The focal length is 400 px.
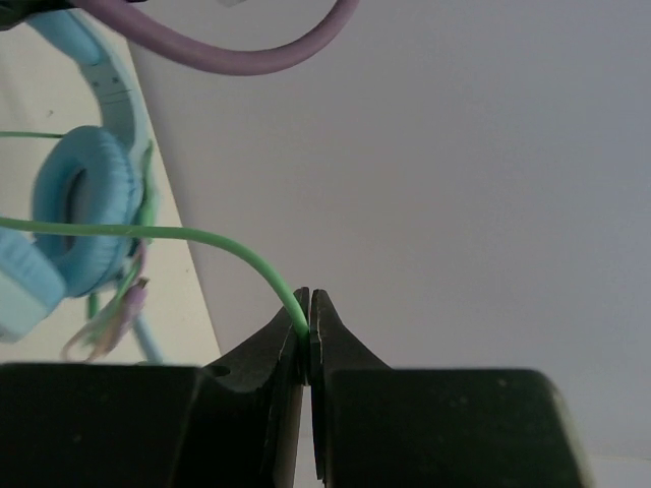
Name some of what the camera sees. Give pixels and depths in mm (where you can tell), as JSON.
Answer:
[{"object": "purple cable", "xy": [234, 63]}, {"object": "green cable", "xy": [203, 239]}, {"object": "padded earcup", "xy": [81, 202], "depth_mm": 259}]

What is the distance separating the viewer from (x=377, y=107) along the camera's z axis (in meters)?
0.536

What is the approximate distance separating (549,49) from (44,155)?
59.5cm

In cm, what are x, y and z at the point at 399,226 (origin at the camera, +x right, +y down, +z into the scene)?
(10.9, -3.5, 59.3)

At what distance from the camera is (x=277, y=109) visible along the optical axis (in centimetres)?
56.6

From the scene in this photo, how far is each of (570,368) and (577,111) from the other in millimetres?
390

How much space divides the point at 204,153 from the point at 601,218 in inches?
22.68

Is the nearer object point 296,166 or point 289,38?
point 289,38

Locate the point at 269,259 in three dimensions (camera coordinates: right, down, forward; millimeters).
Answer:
(-94, 16, 664)

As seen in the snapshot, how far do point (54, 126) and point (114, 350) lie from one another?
27.8cm

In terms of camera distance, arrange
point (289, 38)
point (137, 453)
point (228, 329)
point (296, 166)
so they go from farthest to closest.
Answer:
point (228, 329)
point (296, 166)
point (289, 38)
point (137, 453)

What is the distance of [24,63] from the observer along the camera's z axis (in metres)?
0.418

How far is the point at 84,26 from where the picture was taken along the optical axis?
24.7 centimetres

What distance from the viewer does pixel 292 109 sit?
562 mm

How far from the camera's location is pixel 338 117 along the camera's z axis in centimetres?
55.2

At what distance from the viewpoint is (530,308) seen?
600 millimetres

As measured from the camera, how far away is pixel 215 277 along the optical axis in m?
0.699

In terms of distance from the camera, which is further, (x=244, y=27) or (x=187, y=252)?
(x=187, y=252)
